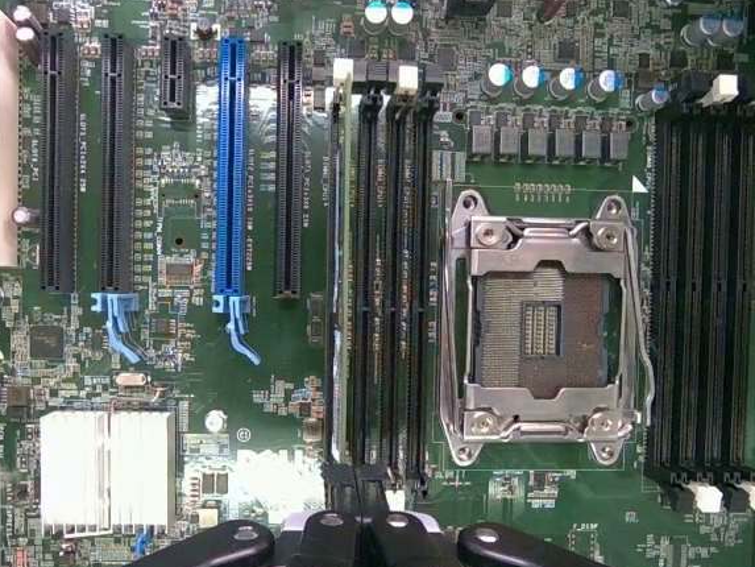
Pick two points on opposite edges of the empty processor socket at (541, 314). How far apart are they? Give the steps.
Real size ≈ 8.3 cm
Edges: (537, 441), (545, 219)
Apparent size = sqrt((545 - 537)^2 + (441 - 219)^2) = 222 px
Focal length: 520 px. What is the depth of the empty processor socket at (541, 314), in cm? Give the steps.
Distance from the camera = focal length * real size / apparent size = 520 * 8.3 / 222 = 19.4 cm
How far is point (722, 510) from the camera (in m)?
0.189
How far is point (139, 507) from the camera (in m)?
0.182
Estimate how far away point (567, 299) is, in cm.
19.4
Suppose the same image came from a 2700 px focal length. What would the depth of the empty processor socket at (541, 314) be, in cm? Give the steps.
Distance from the camera = focal length * real size / apparent size = 2700 * 8.3 / 222 = 100.9 cm
